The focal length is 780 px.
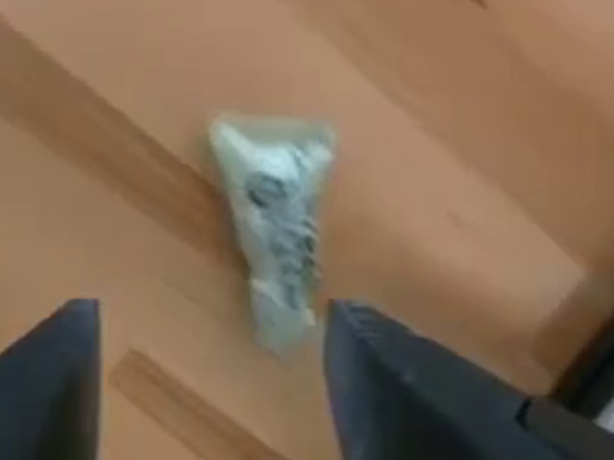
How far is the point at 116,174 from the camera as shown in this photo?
18.3 centimetres

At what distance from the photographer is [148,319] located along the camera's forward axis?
0.190 meters

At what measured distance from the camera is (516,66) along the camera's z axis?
0.203 meters

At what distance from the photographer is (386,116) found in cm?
19.7

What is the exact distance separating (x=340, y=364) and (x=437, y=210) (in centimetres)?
10.5

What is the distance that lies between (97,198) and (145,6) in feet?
0.154

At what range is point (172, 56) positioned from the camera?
0.183 meters

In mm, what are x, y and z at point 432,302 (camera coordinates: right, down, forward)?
(30, 18, 207)

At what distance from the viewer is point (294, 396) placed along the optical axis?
0.202m

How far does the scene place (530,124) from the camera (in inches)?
8.13

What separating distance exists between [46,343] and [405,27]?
0.136 m

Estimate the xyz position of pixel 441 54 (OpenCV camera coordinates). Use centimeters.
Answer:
(3.1, -4.3, 19.9)

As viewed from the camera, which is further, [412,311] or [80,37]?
[412,311]

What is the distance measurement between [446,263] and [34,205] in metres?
0.103

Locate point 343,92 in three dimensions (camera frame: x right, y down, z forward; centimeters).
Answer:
(0.8, -3.3, 19.4)

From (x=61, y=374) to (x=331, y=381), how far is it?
0.144 feet

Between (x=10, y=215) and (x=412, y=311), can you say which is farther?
(x=412, y=311)

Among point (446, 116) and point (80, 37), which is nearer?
point (80, 37)

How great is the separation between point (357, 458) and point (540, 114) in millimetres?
131

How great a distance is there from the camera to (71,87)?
0.178 metres

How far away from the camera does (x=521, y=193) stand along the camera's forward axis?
208 millimetres
